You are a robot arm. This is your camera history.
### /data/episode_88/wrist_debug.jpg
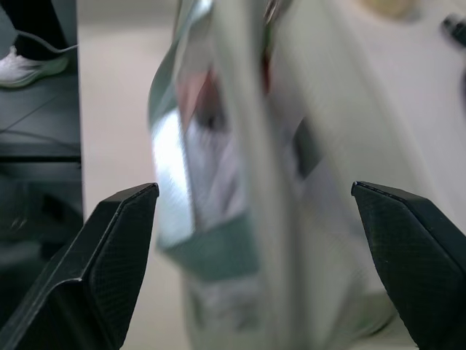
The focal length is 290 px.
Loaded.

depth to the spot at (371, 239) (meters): 0.091
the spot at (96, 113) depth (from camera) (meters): 0.269
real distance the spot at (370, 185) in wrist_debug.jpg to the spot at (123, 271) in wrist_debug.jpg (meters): 0.082
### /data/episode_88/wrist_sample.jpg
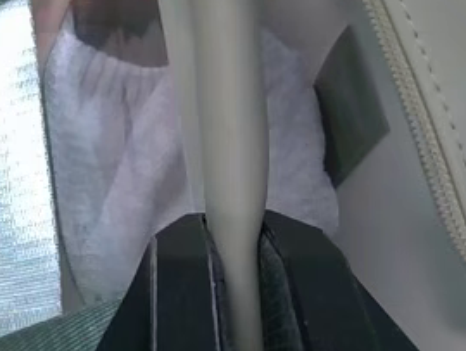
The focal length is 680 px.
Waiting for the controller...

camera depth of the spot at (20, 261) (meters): 0.128
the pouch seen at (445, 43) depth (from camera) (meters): 0.099
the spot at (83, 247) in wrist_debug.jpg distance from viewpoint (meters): 0.062
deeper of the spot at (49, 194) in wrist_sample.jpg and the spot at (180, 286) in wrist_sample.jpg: spot at (49, 194) in wrist_sample.jpg
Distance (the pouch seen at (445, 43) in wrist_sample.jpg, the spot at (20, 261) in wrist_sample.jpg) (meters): 0.083
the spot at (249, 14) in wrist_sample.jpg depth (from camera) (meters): 0.091
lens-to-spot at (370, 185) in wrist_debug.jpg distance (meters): 0.098
